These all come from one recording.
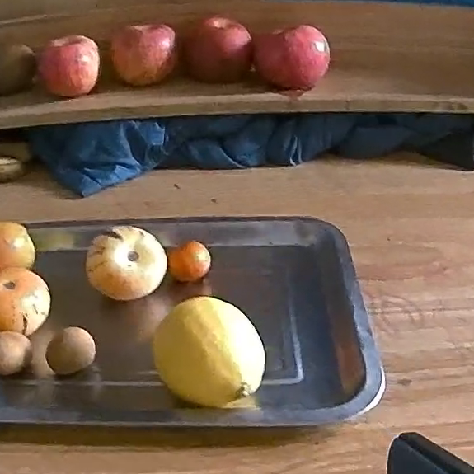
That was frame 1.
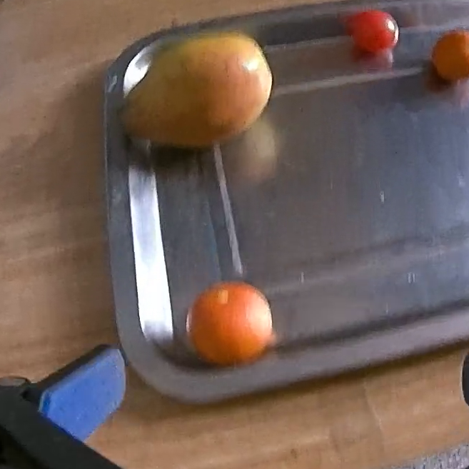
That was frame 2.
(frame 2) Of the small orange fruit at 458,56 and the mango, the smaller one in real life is the small orange fruit.
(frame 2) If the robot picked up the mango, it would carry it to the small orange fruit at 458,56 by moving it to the right in the frame.
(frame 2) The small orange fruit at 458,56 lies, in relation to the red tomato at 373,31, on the right side of it in the image.
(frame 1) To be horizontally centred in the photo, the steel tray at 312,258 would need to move left.
